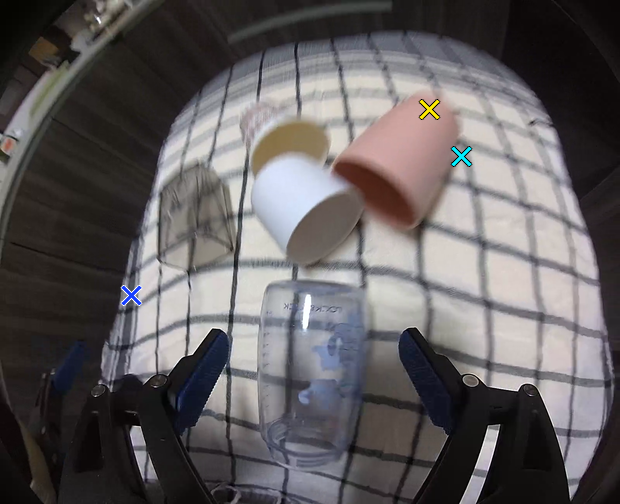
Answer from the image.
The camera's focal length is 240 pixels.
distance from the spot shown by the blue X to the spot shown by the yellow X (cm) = 40
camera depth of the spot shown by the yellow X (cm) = 13
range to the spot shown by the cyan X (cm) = 18
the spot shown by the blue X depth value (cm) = 26
